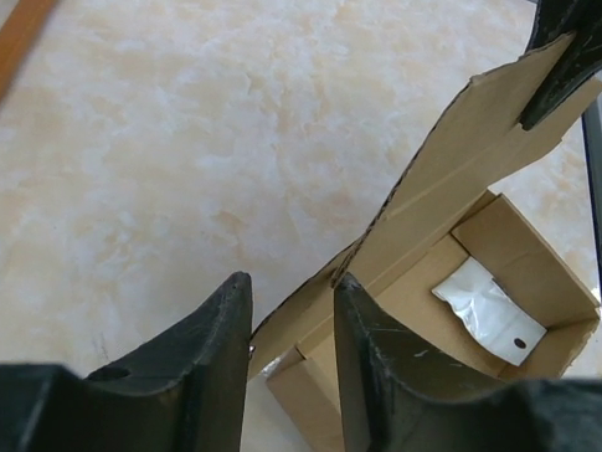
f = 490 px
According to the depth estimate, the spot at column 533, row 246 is 0.307 metres from the camera.
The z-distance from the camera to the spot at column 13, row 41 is 0.339 metres.
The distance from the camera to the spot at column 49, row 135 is 0.333 metres.
